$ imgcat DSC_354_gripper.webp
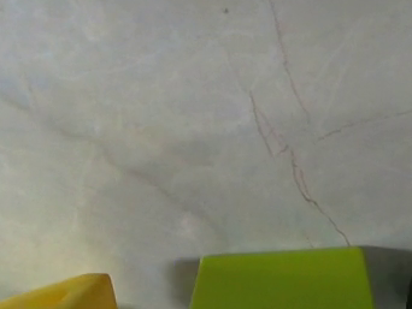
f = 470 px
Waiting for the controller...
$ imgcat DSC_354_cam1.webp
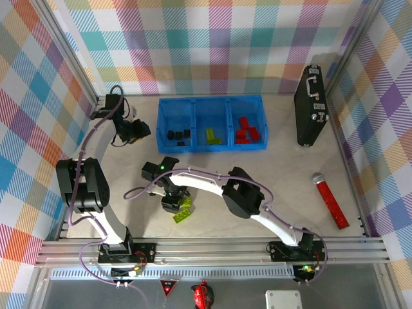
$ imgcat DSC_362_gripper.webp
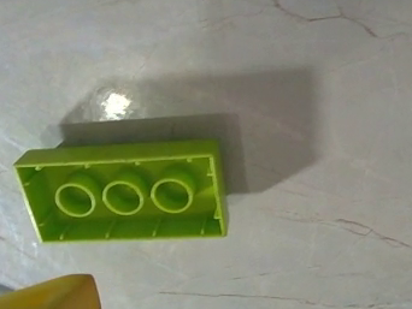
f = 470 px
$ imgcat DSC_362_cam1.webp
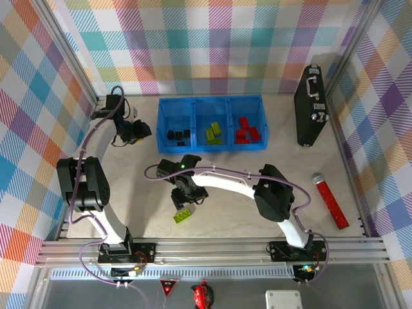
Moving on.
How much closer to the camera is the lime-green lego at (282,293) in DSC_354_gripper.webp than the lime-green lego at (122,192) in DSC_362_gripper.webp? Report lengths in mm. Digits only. 74
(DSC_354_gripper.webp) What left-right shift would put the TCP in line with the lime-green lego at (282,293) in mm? 3 to the right
